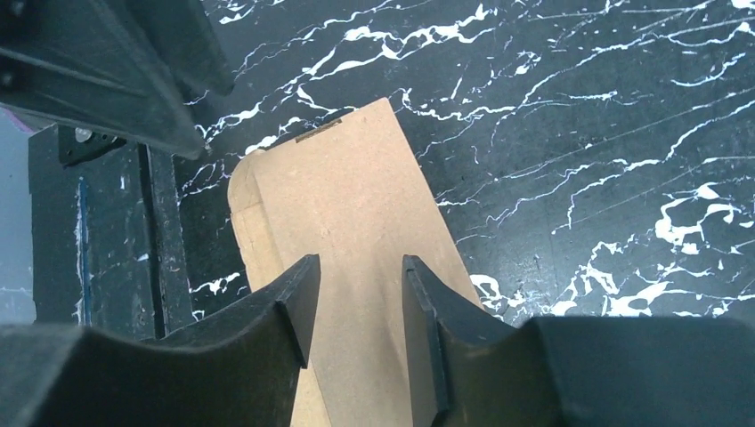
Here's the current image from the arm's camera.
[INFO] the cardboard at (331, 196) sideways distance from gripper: 1.7 cm left
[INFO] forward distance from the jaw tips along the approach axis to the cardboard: 6.6 cm
